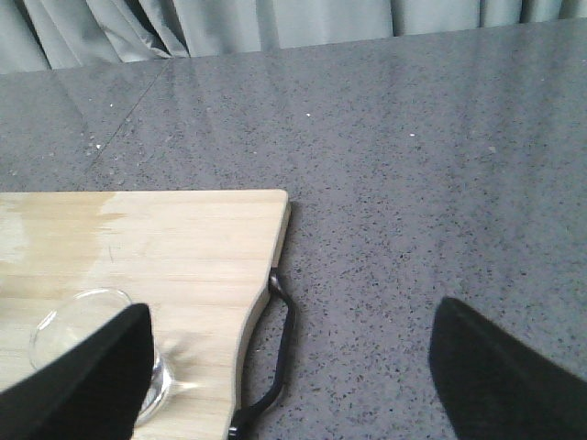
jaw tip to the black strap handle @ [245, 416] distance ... 13.7 centimetres.
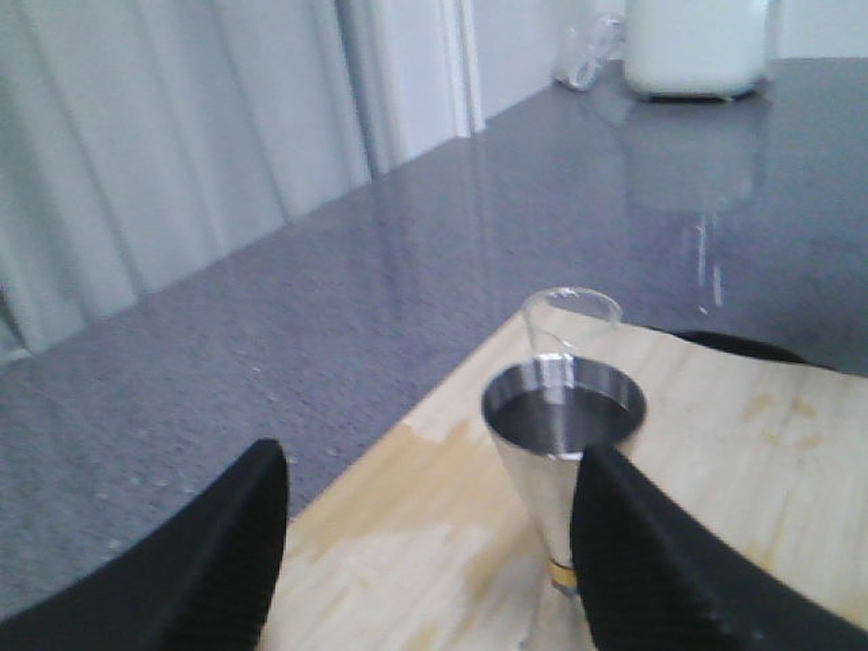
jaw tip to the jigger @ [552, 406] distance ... 10.1 centimetres.
